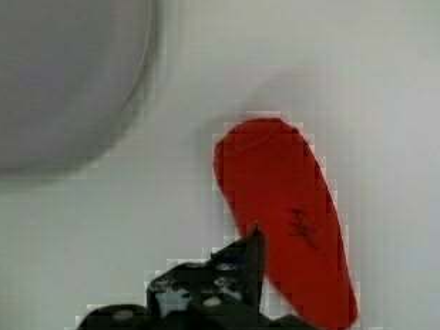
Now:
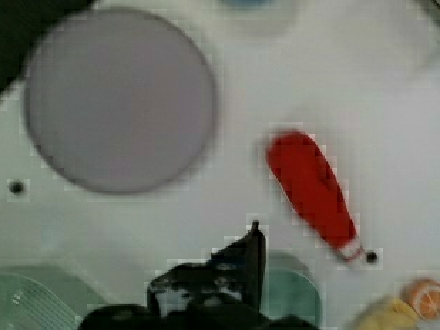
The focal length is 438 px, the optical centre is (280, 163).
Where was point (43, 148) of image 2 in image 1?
out of view
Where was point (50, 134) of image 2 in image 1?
out of view
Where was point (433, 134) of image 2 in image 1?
out of view
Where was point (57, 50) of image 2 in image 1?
out of view
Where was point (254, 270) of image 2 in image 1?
on the gripper
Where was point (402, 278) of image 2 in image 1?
out of view
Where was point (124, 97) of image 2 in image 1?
out of view
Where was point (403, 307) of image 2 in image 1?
out of view
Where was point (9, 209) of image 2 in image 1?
out of view
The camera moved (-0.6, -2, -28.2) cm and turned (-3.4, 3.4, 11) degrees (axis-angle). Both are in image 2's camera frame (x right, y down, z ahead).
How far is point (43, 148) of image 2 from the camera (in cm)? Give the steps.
Match in image 1: out of view, so can't triangulate
Estimated depth ≈ 49.6 cm
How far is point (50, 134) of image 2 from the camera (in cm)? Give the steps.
Match in image 1: out of view, so can't triangulate
Estimated depth ≈ 49.3 cm
